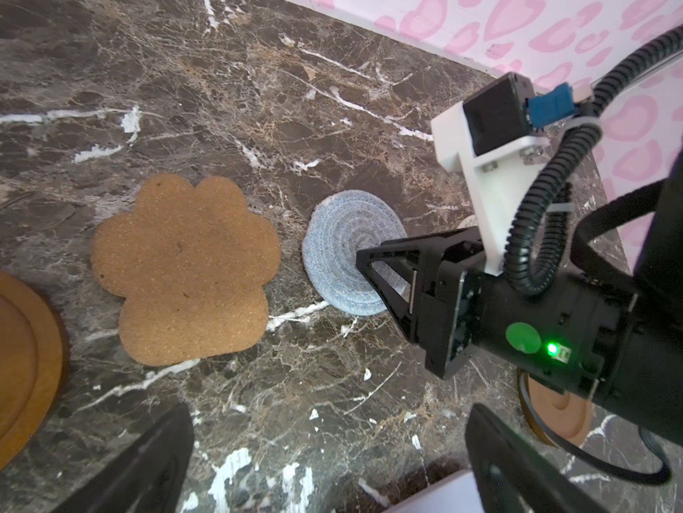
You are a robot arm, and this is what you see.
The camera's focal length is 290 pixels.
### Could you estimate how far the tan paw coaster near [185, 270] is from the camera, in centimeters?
It's about 18.7 cm away.

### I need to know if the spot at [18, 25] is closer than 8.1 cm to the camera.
no

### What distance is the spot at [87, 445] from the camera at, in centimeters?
15.1 cm.

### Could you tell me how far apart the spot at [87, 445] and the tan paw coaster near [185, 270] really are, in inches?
About 4.0 in, straight-line.

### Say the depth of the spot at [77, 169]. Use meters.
Somewhere near 0.177 m.

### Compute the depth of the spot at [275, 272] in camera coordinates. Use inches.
Its depth is about 8.5 in.

